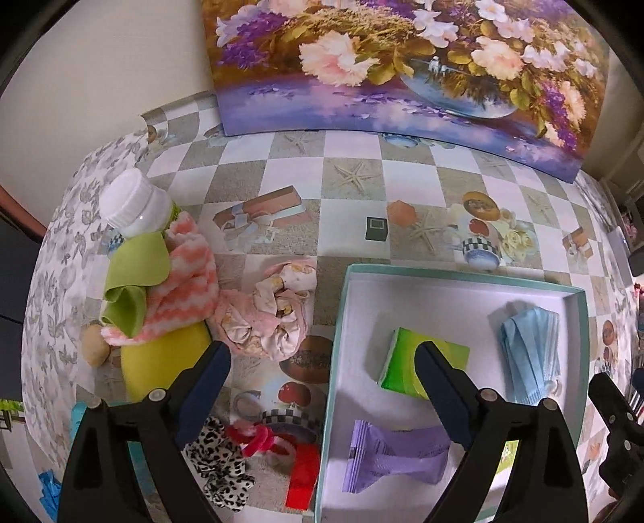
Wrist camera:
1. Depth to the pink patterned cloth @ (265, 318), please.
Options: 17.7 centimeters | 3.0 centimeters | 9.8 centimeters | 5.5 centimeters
17.7 centimeters
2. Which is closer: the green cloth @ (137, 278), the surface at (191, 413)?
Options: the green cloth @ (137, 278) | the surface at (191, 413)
the surface at (191, 413)
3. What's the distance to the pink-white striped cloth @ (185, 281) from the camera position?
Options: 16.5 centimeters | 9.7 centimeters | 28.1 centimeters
16.5 centimeters
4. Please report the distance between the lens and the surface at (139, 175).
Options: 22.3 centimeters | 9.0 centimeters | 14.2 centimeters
14.2 centimeters
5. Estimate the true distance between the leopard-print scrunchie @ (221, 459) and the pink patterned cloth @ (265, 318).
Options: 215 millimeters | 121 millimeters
121 millimeters
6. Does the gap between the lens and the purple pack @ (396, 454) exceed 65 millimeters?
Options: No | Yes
Yes
